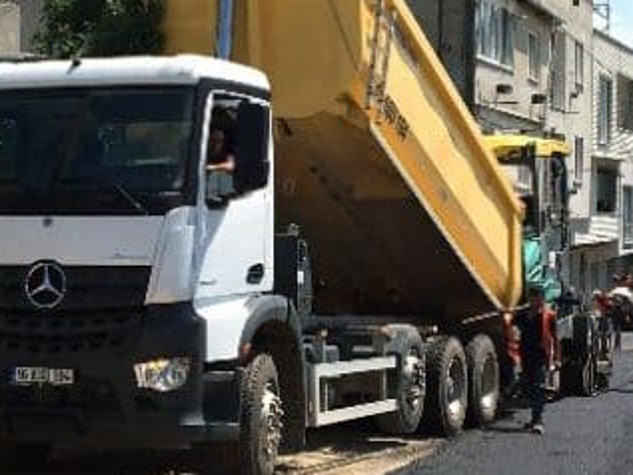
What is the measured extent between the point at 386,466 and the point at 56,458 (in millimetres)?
2774

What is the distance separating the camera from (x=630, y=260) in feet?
200

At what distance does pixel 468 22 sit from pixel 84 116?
2310 centimetres

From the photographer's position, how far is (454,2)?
38.7 meters

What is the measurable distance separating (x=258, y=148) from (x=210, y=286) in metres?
1.18

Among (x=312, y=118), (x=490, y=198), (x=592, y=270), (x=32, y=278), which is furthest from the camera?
(x=592, y=270)

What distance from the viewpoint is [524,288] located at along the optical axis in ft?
58.4

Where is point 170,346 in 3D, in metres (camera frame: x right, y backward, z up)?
(-1.00, -11.09, -0.75)

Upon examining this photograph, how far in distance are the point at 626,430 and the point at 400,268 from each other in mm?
2902

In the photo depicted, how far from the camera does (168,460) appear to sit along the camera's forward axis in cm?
1325

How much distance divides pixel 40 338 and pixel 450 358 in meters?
5.53

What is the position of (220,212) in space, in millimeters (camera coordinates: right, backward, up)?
(-685, -11495, 179)

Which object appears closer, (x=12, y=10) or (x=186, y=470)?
(x=186, y=470)

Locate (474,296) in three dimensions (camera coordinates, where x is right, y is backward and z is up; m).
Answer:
(1.66, -16.63, -0.62)

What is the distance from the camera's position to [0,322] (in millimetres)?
11453

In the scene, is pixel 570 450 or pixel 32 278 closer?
pixel 32 278

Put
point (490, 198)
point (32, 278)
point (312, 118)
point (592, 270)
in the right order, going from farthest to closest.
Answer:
point (592, 270) > point (490, 198) > point (312, 118) > point (32, 278)

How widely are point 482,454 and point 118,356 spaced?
14.0ft

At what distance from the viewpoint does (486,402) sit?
662 inches

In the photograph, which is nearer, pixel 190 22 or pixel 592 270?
pixel 190 22

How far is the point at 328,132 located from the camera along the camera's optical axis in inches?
543

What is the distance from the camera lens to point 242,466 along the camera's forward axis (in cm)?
1180

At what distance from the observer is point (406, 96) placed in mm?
14444
